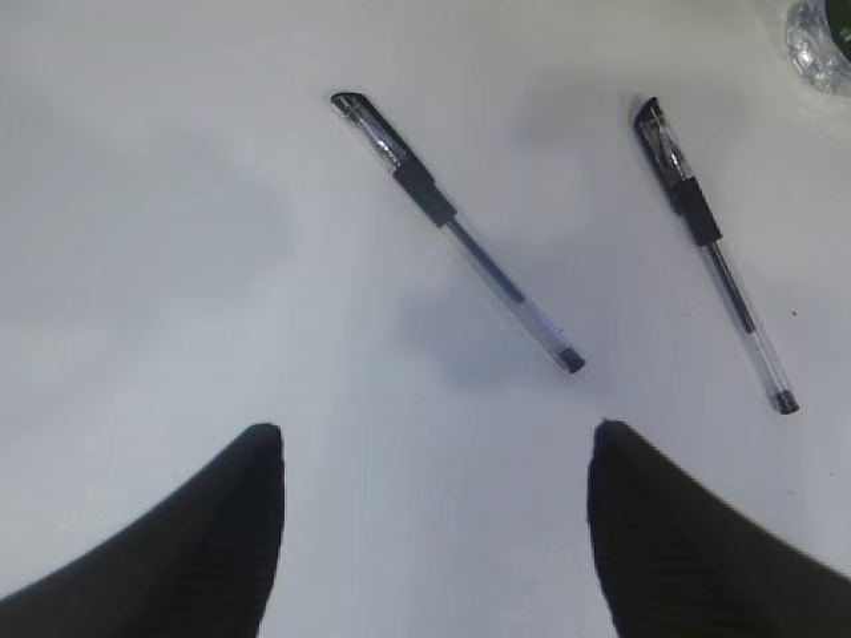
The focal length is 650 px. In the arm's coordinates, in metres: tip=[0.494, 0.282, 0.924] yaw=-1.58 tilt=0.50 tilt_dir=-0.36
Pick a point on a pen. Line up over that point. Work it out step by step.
Pen: at (355, 109)
Going straight down, the gripper lands at: (364, 410)
Gap right in the picture ~ -0.006 m
Gap up in the picture ~ 0.123 m
Picture right, in the arm's axes = (cos(yaw), sin(yaw)) = (cos(-1.58), sin(-1.58)) = (-0.009, -1.000)
Picture up, in the arm's axes = (-sin(yaw), cos(yaw)) = (1.000, -0.009)
Move = gap right * picture right + gap up * picture up = -0.006 * (-0.009, -1.000) + 0.123 * (1.000, -0.009) = (0.123, 0.005) m
Target = tip + move = (0.494, 0.282) + (0.123, 0.005) = (0.617, 0.287) m
Length of the move = sqrt(0.123**2 + 0.005**2) = 0.123 m
Lined up already (within 0.02 m)? 0.123 >= 0.02, so no
